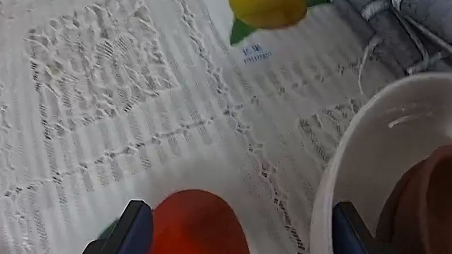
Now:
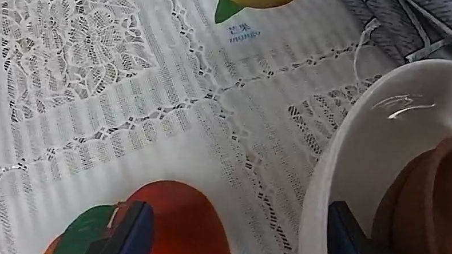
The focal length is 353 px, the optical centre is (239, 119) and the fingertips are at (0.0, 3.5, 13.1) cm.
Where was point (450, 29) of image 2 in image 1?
[446, 43]
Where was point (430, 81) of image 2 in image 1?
[426, 92]
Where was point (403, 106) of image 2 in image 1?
[401, 116]
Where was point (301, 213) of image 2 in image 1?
[311, 216]
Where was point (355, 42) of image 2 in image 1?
[359, 58]
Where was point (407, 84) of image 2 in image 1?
[405, 96]
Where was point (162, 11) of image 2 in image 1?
[181, 35]
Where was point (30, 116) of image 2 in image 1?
[62, 134]
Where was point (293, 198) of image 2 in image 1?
[305, 202]
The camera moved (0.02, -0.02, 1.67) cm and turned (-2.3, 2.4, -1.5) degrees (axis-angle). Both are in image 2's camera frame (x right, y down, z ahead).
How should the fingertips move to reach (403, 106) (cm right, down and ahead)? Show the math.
Match in image 1: (401, 116)
Lens distortion: noticeable, but triangulation still works here
With the camera's turn undone = (401, 116) rotated by (2.3, -2.4, 1.5) degrees = (384, 106)
Shift in x = 384 - 403 = -19 px
Pixels from centre = 384 - 239 = 145 px
Depth = (focal length * move right - pixels from centre * move ahead) / shift = (353 * 0.02 - 145 * 1.67) / (-19) = (7.06 - 242.15) / (-19) = -235.09 / (-19) = 12.4 cm
Right of the camera: about 6.2 cm
Down from the camera: about -0.5 cm
From the fingertips = (right, down, depth) - fingertips = (6.2, -0.5, 12.4) - (0.0, 3.5, 13.1) = (6.2, -4.0, -0.7) cm
Between the fingers? no
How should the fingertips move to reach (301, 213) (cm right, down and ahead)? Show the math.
Match in image 1: (311, 216)
Lens distortion: small
With the camera's turn undone = (311, 216) rotated by (2.3, -2.4, 1.5) degrees = (293, 202)
Shift in y = 202 - 213 = -11 px
Pixels from centre = 202 - 119 = 83 px
Depth = (focal length * move down - pixels from centre * move ahead) / shift = (353 * (-0.02) - 83 * 1.67) / (-11) = (-7.06 - 138.61) / (-11) = -145.67 / (-11) = 13.2 cm
Right of the camera: about 2.4 cm
Down from the camera: about 3.7 cm
From the fingertips = (right, down, depth) - fingertips = (2.4, 3.7, 13.2) - (0.0, 3.5, 13.1) = (2.4, 0.2, 0.1) cm
Between the fingers? maybe
